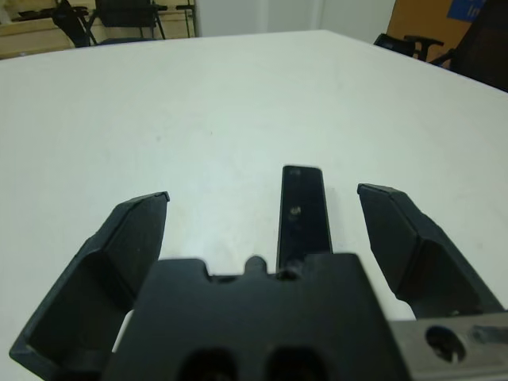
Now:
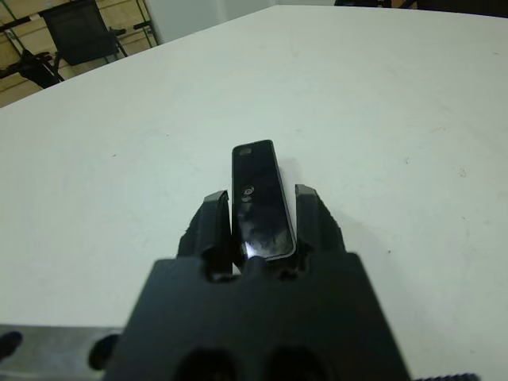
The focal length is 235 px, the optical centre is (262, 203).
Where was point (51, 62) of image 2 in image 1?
[86, 17]
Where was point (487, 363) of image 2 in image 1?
out of view
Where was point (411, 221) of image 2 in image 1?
hidden
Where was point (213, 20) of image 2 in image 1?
[253, 22]
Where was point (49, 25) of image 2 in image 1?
out of view
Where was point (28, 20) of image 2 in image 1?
out of view
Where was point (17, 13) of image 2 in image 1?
out of view
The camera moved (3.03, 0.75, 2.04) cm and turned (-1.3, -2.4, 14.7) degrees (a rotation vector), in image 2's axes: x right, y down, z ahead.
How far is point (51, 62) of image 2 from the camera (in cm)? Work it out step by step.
Match in image 1: (86, 17)
Lens distortion: too large to triangulate
Depth by eye ~ 165.4 cm
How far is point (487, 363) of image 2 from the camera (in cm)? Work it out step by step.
Match in image 1: out of view, so can't triangulate
Depth by eye ~ 8.3 cm
